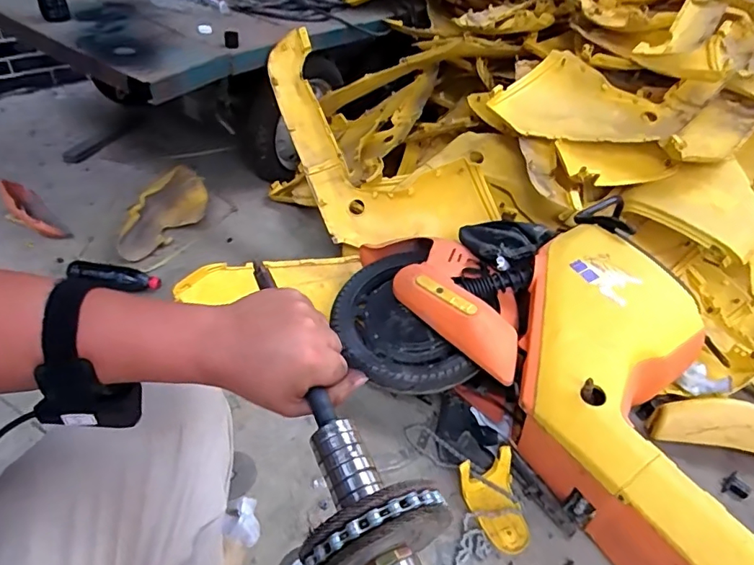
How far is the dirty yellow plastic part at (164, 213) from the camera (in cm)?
143.3
